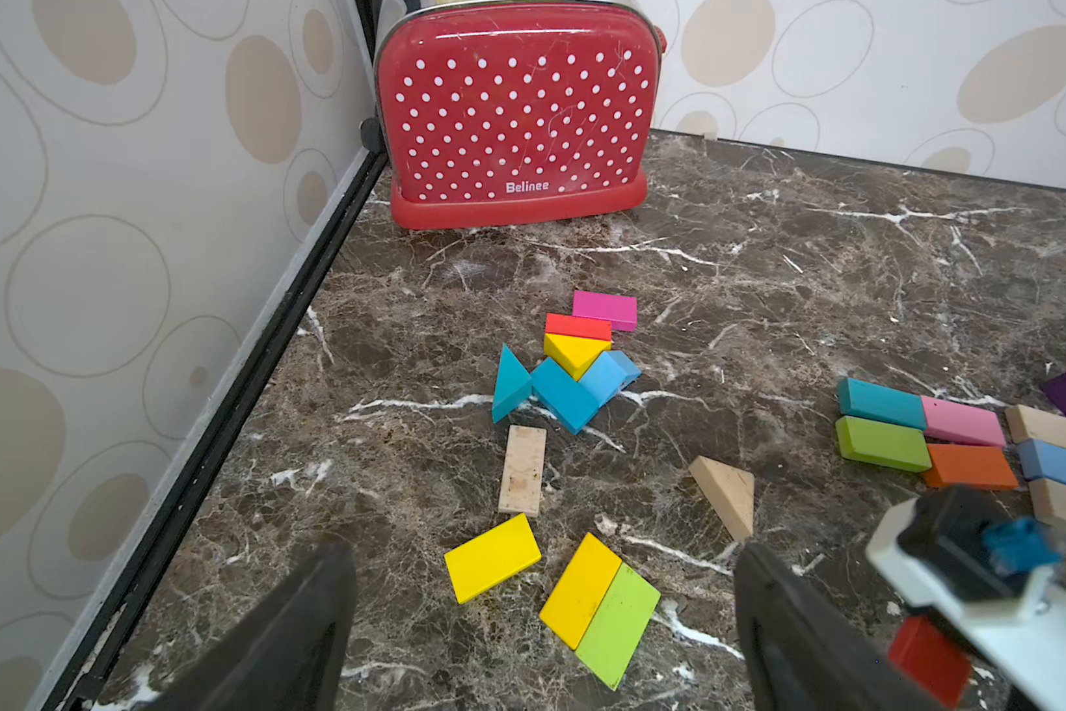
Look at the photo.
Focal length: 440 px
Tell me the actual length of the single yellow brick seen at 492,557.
Approximately 0.060 metres.
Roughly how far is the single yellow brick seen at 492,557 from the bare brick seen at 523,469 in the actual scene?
roughly 0.059 metres
